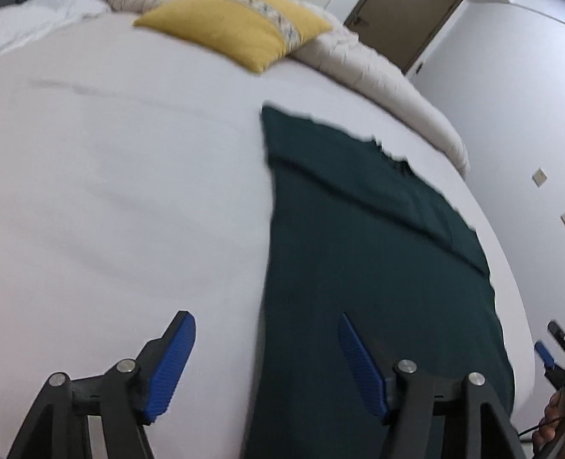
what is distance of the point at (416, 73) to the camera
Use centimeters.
223.1cm
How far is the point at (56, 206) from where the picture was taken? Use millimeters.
139mm
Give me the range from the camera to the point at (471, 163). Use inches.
57.4in
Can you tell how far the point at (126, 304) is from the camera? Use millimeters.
132mm
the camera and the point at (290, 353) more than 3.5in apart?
yes
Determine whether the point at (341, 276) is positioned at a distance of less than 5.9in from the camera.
no
